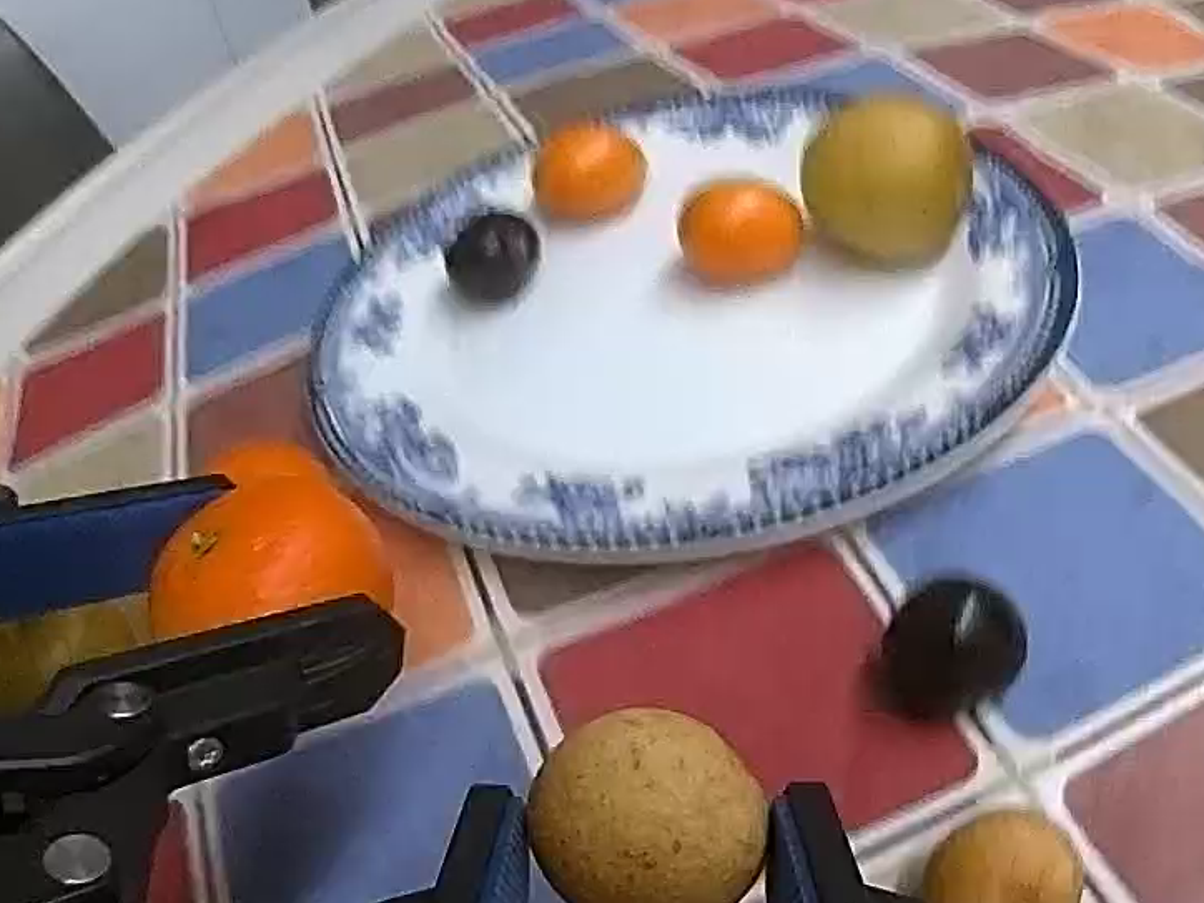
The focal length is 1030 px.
Measured side to side, is the tangerine @ <735, 230> larger than 20 mm? (Y/N)
=> Y
How far from the camera would you say the blue-patterned white plate @ <634, 409> is (millimetres)? Reply in plain English.
=> The blue-patterned white plate @ <634, 409> sits about 255 mm away.
how far away is the brown round fruit @ <644, 815> from the camera in this shot
(in millimetres) Reply in plain English.
=> The brown round fruit @ <644, 815> sits about 112 mm away.
From where this photo was taken, how far away is the large orange @ <275, 544> (millimetres)? Reply in plain English.
=> 140 mm, roughly.
